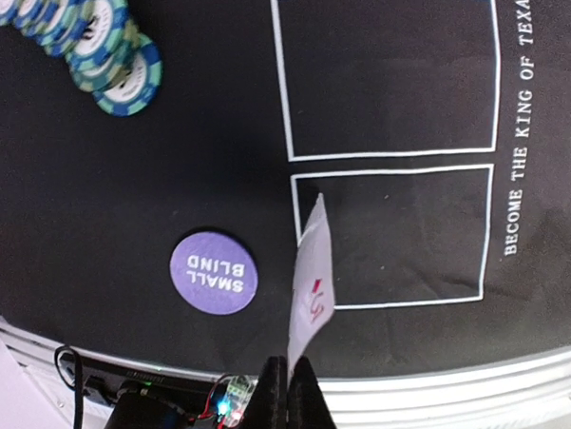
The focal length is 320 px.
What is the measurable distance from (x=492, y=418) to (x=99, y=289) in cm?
34.2

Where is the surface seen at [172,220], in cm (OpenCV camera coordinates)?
(-5.6, 0.3, 15.4)

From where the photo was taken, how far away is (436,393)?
0.664 ft

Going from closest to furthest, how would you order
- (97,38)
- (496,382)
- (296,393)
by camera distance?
1. (296,393)
2. (97,38)
3. (496,382)

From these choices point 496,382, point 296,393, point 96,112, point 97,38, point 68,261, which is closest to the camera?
point 296,393

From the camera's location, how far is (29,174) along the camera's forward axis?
153 millimetres

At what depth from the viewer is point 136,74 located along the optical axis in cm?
12.4

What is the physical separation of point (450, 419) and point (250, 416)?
25.3 centimetres

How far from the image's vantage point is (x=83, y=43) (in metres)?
0.111

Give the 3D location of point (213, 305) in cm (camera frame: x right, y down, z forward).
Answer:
(-3.8, 4.8, 16.4)

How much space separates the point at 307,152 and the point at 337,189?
0.021m

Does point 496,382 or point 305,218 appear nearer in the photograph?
point 305,218

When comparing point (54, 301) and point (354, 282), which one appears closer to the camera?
point (354, 282)

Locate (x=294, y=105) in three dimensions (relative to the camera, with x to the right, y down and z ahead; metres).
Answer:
(0.003, -0.045, 0.127)

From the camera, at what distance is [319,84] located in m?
0.123

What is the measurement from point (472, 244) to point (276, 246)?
0.318 feet

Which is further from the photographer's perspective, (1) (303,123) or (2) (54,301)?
(2) (54,301)

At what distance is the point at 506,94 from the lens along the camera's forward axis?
11.4 cm

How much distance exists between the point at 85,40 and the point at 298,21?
94 millimetres

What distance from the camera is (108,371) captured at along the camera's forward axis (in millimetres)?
223

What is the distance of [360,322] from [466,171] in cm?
9.1

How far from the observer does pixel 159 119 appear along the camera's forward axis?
13.5 centimetres

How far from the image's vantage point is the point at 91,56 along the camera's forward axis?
111 millimetres
